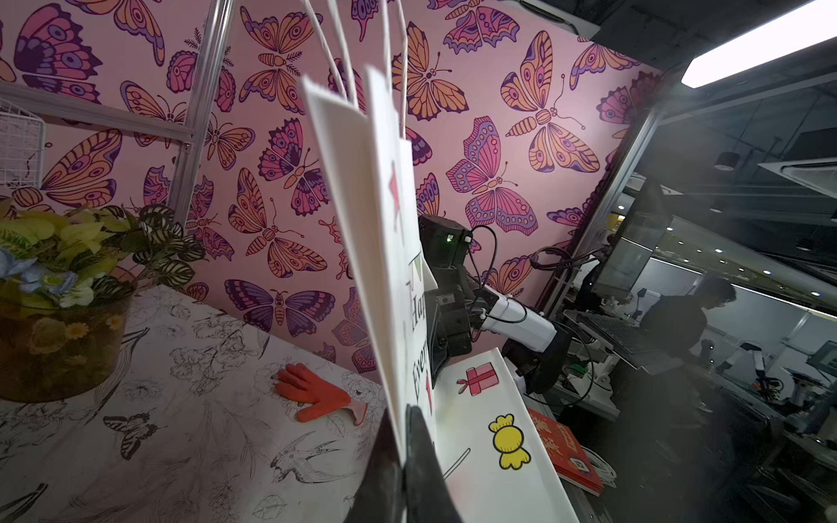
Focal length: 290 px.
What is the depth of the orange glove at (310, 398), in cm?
65.2
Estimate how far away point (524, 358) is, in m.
0.539
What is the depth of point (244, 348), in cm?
72.3
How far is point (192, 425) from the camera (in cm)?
51.6
